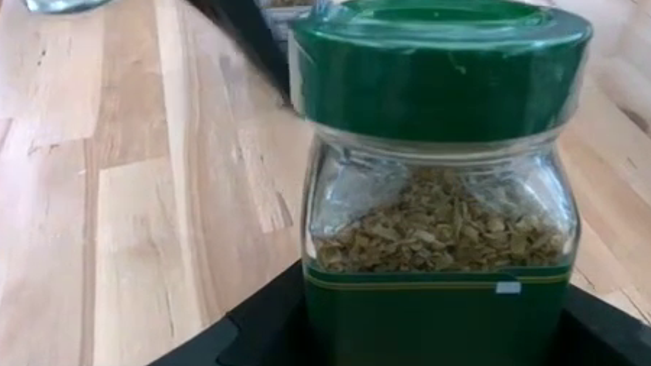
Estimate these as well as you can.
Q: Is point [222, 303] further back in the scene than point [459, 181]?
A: yep
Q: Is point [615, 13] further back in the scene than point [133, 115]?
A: yep
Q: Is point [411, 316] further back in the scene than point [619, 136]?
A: nope
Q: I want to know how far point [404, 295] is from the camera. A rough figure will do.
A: 3 inches
